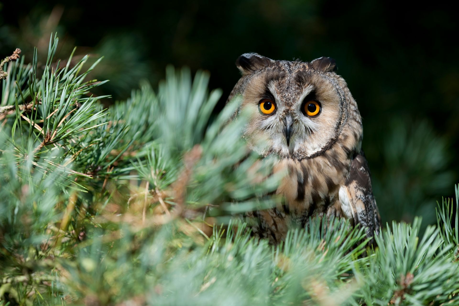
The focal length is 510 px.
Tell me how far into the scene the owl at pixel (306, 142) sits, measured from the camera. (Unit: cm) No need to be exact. 37 centimeters
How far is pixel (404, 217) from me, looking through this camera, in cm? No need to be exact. 51 centimeters
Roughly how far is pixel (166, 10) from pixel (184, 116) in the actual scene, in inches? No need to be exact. 11 inches
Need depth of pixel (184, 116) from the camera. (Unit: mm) 275 millimeters
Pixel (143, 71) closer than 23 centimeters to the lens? No
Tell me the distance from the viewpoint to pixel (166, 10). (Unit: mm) 514 millimeters
